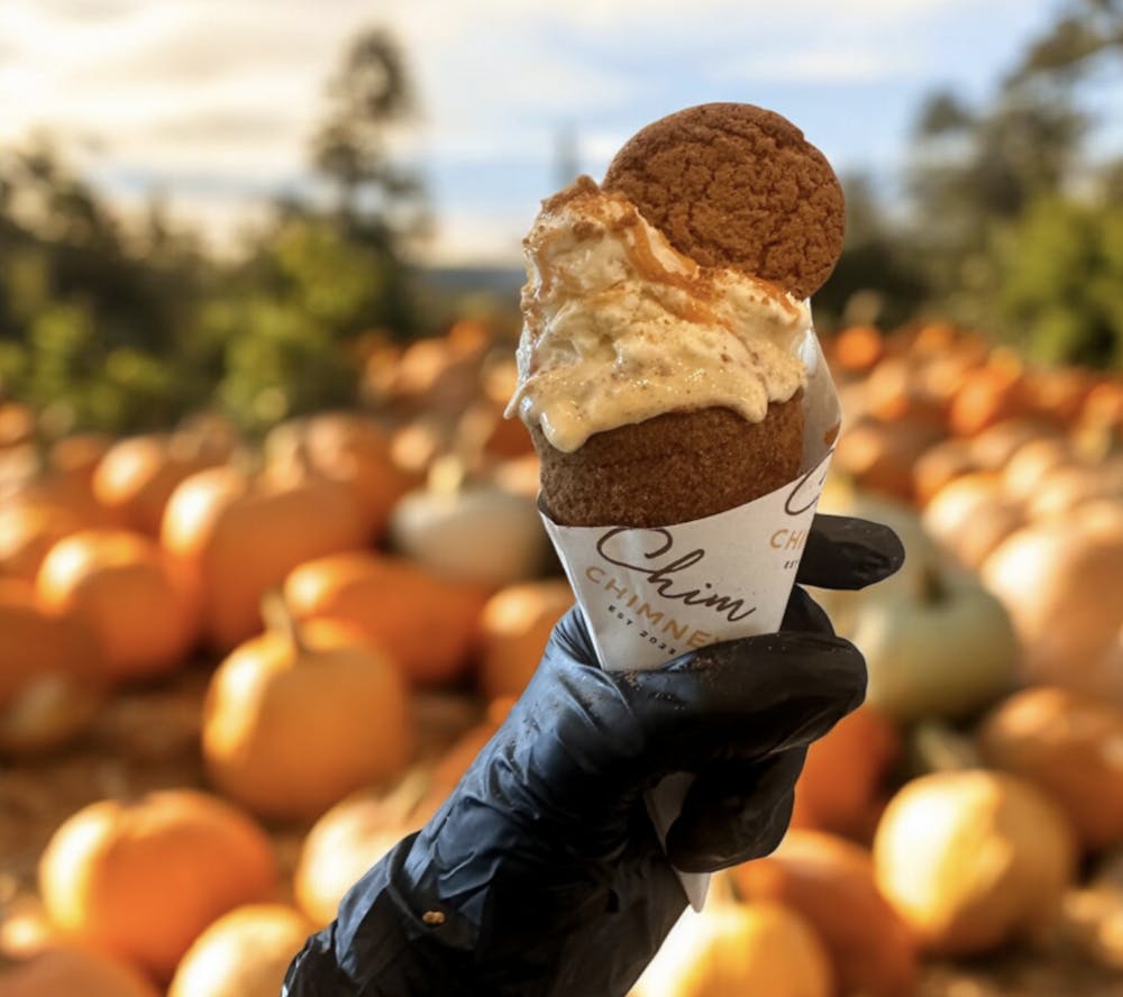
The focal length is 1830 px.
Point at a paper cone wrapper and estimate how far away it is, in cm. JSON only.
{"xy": [700, 572], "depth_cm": 50.8}
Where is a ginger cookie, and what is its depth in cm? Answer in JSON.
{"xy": [738, 193], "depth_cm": 50.8}
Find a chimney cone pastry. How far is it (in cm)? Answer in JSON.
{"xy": [676, 320], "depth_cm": 50.6}
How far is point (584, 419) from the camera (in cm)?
50.0
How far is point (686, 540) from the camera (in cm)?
50.5
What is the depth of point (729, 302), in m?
0.508
